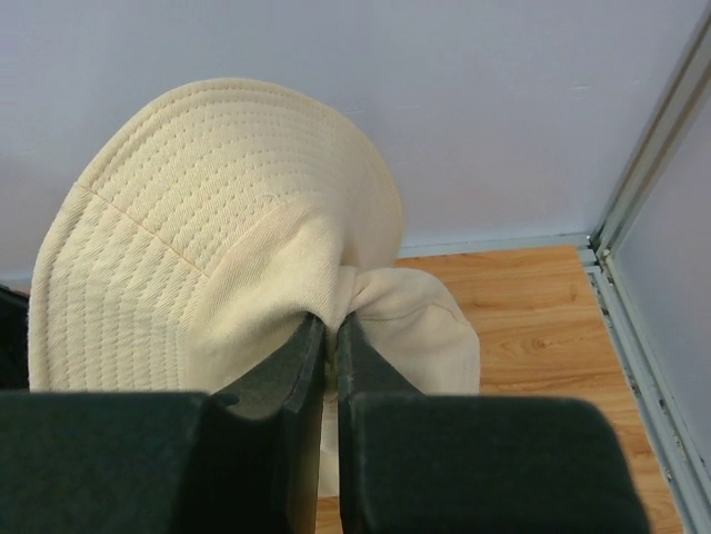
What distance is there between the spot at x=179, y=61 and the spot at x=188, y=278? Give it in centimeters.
37 cm

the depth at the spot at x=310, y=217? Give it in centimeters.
15 cm

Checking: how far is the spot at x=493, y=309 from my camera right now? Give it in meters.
0.58 m

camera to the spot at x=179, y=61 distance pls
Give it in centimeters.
44 cm

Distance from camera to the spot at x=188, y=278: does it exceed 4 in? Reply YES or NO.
YES

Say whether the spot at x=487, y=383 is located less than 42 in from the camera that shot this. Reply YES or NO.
YES

